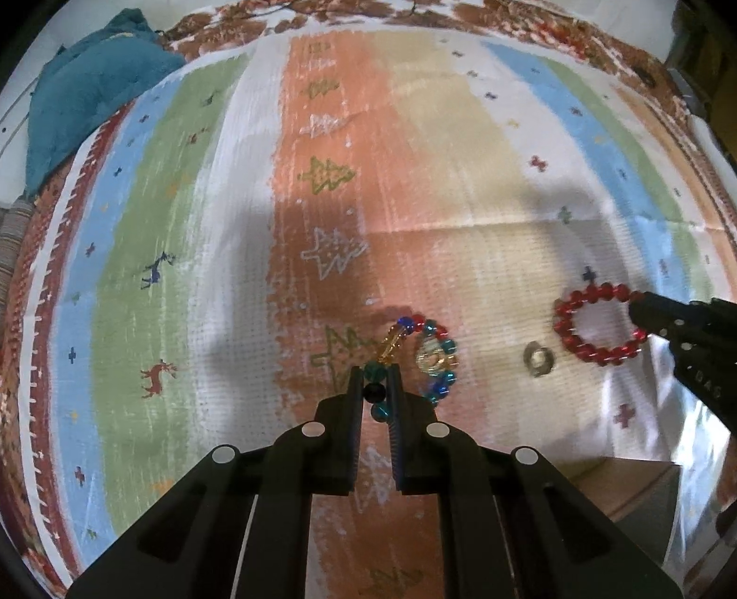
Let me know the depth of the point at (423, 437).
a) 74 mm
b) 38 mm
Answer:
a) 74 mm
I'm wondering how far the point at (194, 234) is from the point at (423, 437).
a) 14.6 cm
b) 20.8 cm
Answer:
b) 20.8 cm
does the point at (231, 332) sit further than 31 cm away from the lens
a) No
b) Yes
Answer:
a) No
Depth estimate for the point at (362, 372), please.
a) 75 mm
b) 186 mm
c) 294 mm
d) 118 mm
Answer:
d) 118 mm
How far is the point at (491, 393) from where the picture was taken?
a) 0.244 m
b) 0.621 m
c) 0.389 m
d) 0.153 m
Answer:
d) 0.153 m
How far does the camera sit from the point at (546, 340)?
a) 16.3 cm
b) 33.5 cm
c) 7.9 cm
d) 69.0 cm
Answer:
a) 16.3 cm
